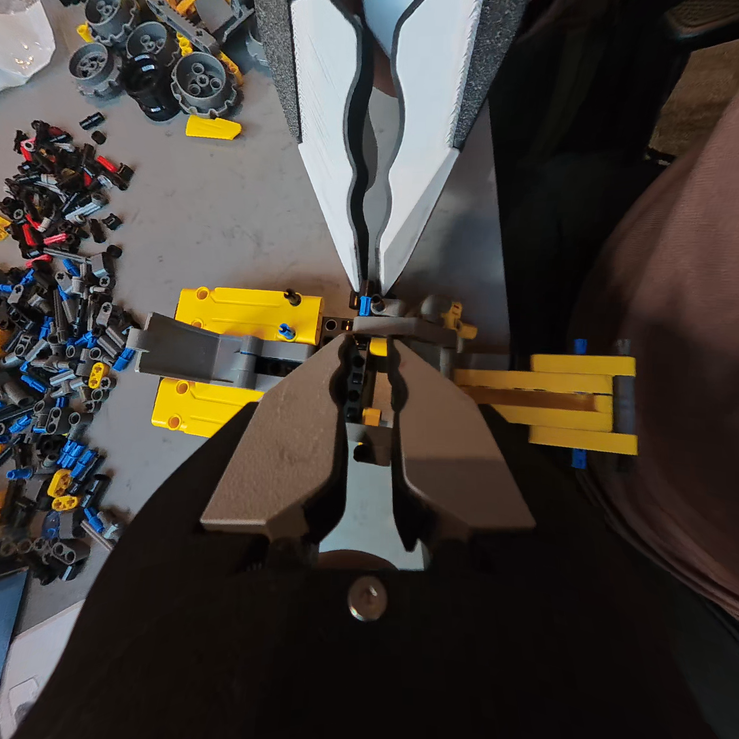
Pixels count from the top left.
(1) Tell me the distance from the viewpoint to the yellow wedge at pixel (212, 128). Give it in cm. Format: JSON
Solution: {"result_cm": 21.0}
(2) delta depth the grey table at pixel (218, 200) vs the surface at (323, 454)? Give it in cm. Format: JSON
Solution: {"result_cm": 13.1}
(3) depth of the surface at (168, 47)
Give it in cm. Format: JSON
Solution: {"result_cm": 21.9}
(4) i need the depth for the surface at (380, 79)
Give it in cm. Format: JSON
Solution: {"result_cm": 15.5}
(5) Along the viewing direction, how far away is the surface at (412, 691)? Give it in cm. Format: JSON
Solution: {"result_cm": 4.1}
(6) Given the surface at (544, 605) and the surface at (540, 228), return the one closer to the camera. Format: JSON
Solution: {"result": "surface at (544, 605)"}
